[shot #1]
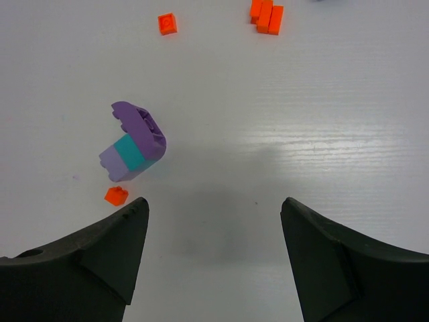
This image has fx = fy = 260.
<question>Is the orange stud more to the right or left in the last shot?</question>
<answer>Left</answer>
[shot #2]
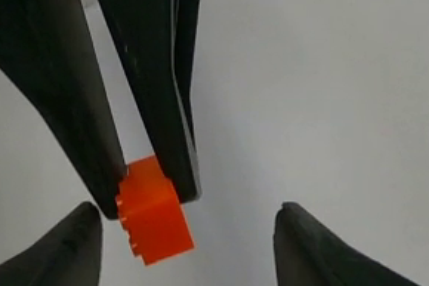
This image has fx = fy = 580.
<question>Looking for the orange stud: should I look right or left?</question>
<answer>Left</answer>
